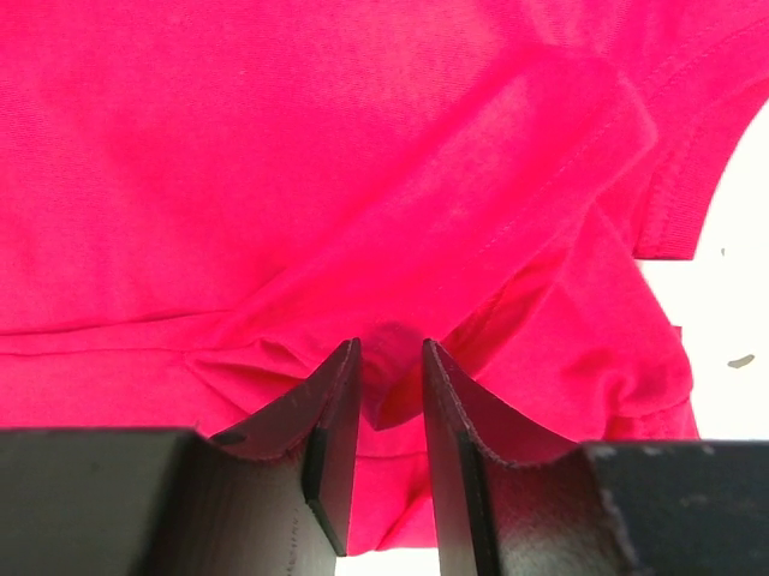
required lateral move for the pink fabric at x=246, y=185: Left
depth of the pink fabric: 16.2 cm
